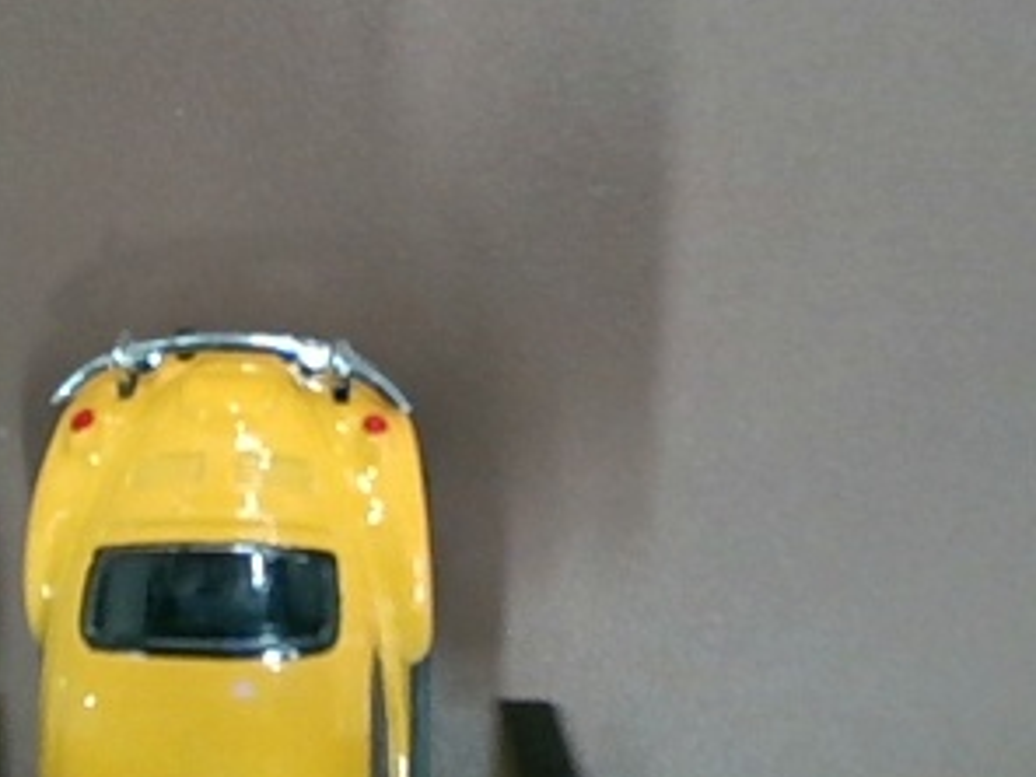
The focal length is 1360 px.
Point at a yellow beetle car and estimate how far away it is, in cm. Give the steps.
Pixel: (232, 621)
Opposite edges: (43, 721), (411, 721)
Size in pixels = 411 − 43 = 368 px
Physical size ≈ 3.7 cm
Depth = focal length × physical size ÷ size in pixels = 1360 × 3.7 ÷ 368 = 13.7 cm
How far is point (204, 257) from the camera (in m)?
0.157
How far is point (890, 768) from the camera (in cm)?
16.6
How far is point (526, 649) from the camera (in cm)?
16.4
